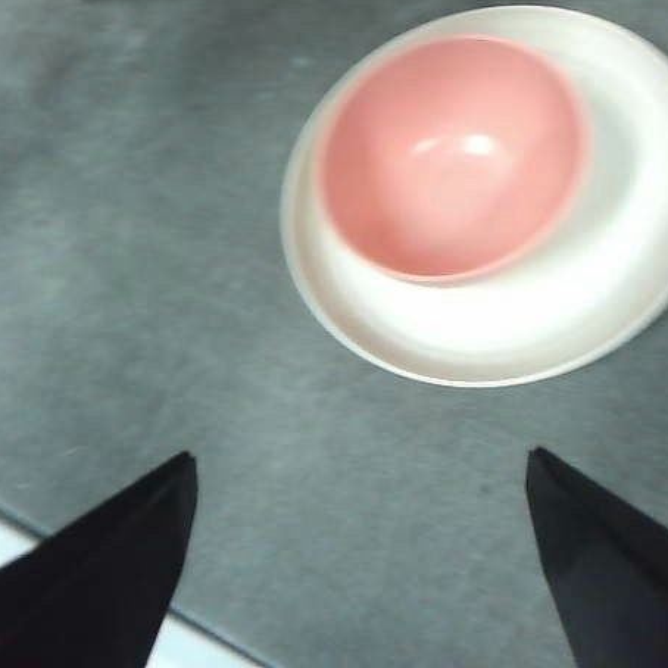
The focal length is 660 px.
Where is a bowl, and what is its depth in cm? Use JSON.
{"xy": [450, 156], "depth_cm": 35.2}
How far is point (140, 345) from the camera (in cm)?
36.8
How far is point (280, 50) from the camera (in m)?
0.408
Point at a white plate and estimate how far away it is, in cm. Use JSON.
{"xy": [558, 308], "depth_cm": 31.1}
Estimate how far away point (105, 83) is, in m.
0.436
